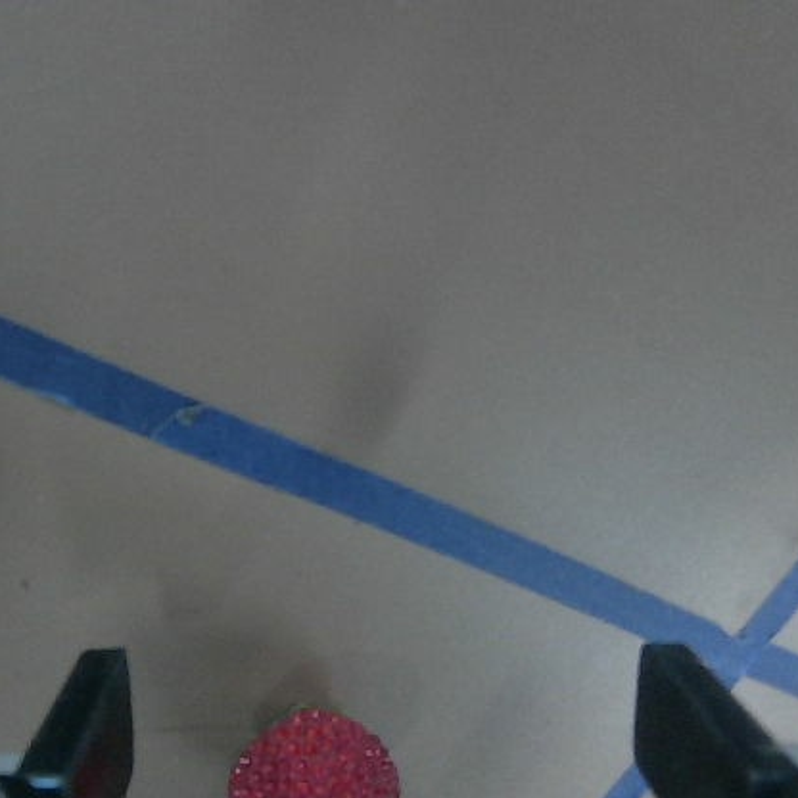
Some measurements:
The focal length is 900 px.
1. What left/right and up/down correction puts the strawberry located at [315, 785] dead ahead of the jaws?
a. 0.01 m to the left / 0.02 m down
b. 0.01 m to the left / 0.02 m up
a
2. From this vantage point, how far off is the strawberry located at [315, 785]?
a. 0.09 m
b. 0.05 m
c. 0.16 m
c
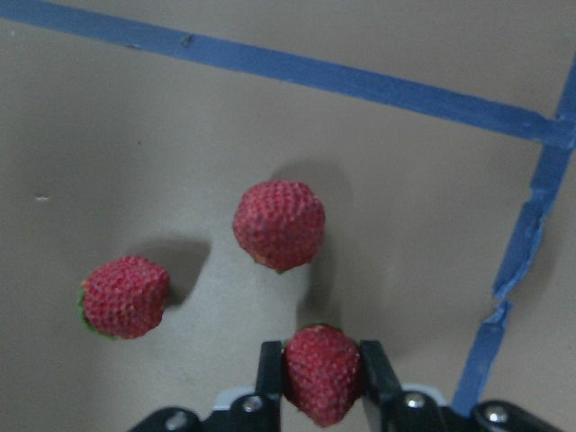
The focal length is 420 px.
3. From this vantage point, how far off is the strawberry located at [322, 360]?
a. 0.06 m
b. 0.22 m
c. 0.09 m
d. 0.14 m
d
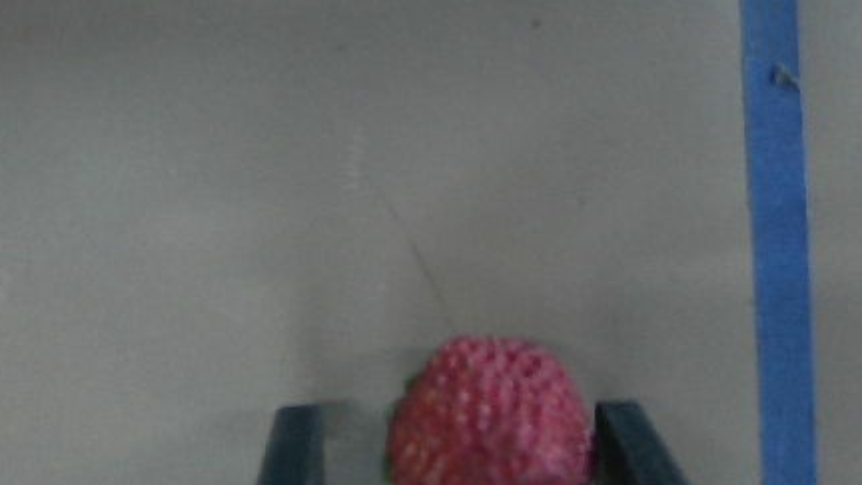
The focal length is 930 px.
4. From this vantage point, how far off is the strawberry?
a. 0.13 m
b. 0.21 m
a
